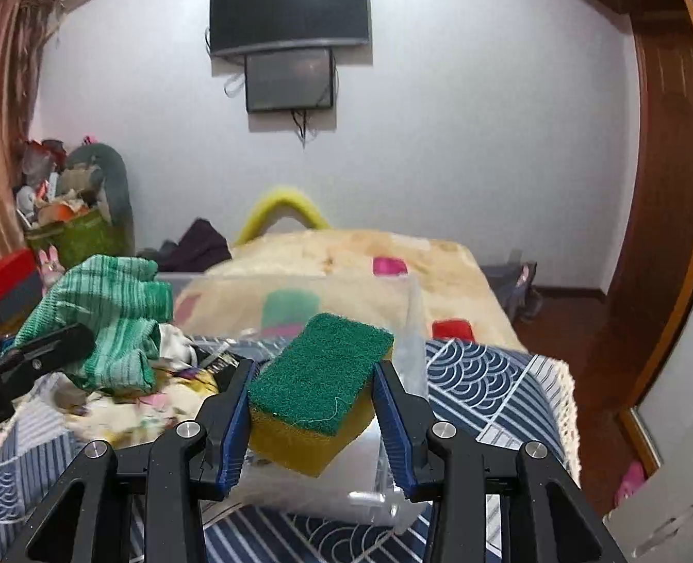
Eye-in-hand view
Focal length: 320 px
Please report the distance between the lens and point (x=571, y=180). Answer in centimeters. ~142.9 cm
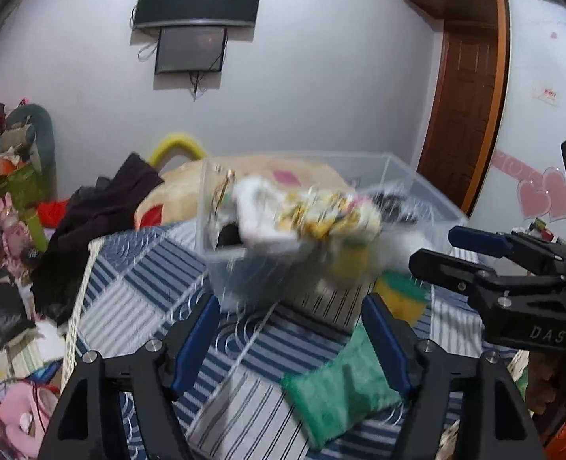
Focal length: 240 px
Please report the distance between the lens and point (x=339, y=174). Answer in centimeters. ~31.3 cm
